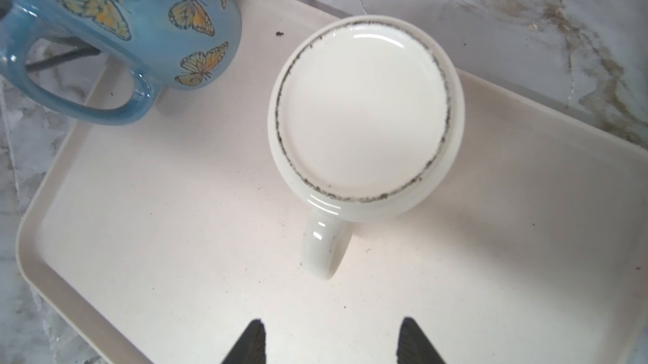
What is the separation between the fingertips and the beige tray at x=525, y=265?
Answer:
about 13.2 cm
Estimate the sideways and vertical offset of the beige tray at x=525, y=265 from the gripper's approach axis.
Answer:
right by 10.9 cm; down by 3.3 cm
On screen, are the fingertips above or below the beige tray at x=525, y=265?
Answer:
below
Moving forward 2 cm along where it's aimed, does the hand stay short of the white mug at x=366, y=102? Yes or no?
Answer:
yes
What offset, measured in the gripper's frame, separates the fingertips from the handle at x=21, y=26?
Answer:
left by 15.3 cm; up by 8.2 cm; forward by 9.2 cm
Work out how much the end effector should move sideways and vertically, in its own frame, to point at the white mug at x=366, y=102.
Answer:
right by 1.2 cm; up by 5.8 cm
